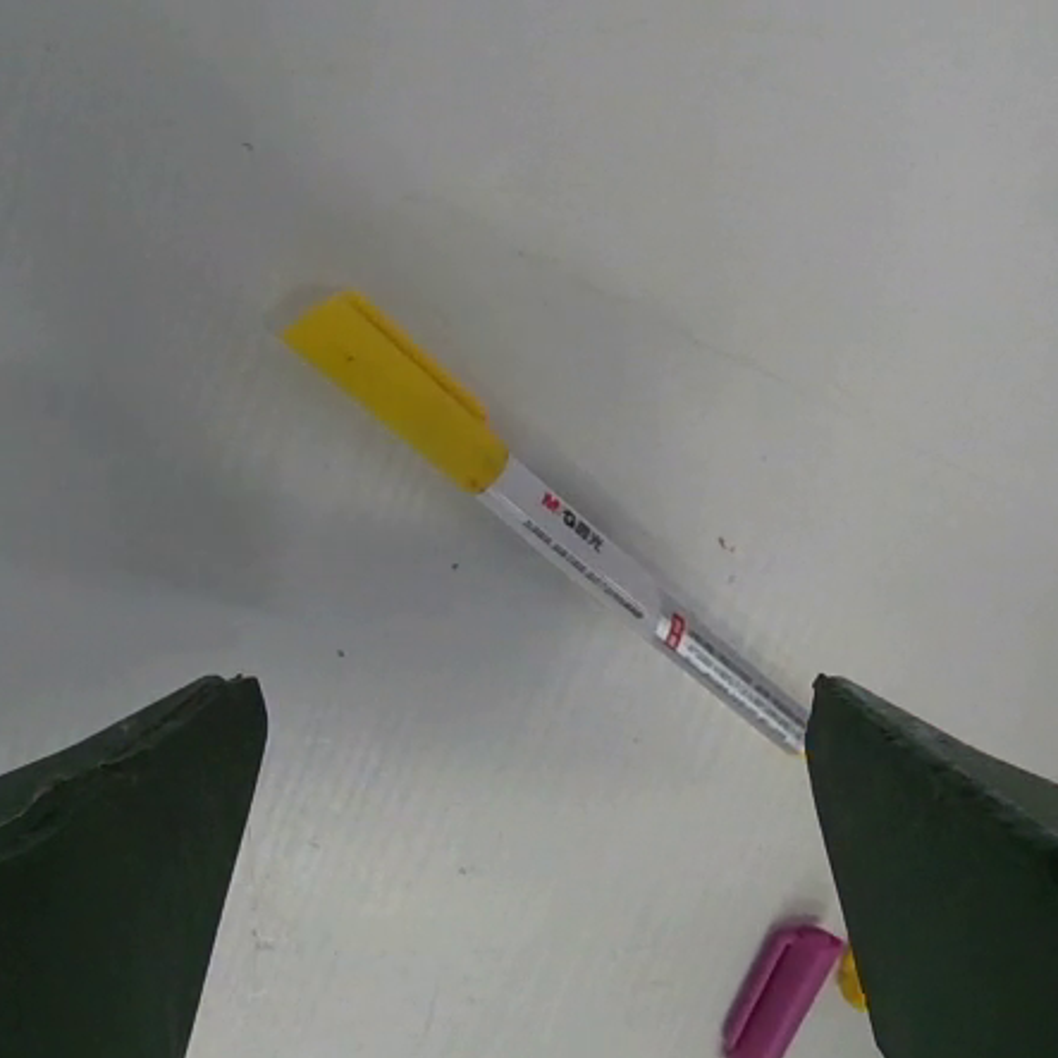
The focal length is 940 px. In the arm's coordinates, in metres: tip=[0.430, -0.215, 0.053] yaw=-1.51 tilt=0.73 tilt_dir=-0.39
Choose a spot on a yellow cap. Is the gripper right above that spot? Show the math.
Yellow cap: at (340, 335)
Going straight down, the gripper lands at: (469, 640)
Gap right in the picture: about -0.024 m
Gap up in the picture: about 0.056 m
Picture right, in the arm's axes = (cos(yaw), sin(yaw)) = (cos(-1.51), sin(-1.51)) = (0.061, -0.998)
Picture up, in the arm's axes = (-sin(yaw), cos(yaw)) = (0.998, 0.061)
Move = gap right * picture right + gap up * picture up = -0.024 * (0.061, -0.998) + 0.056 * (0.998, 0.061) = (0.054, 0.027) m
Target = tip + move = (0.430, -0.215) + (0.054, 0.027) = (0.484, -0.188) m
Distance to move = sqrt(0.054^2 + 0.027^2) = 0.060 m
Lined up (within 0.02 m)? 0.060 >= 0.02, so no
